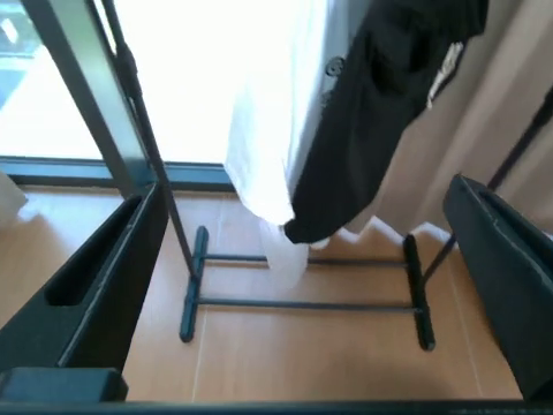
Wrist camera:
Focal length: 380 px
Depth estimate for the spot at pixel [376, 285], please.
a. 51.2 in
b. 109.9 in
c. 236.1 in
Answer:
a.
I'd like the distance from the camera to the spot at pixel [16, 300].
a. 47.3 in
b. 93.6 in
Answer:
a.
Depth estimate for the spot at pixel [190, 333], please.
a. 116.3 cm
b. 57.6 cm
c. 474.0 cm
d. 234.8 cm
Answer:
a.
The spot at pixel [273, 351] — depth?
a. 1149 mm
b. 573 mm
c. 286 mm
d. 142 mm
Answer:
a.
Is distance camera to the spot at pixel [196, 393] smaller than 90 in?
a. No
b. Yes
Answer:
b.
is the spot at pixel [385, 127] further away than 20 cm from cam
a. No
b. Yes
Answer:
b.
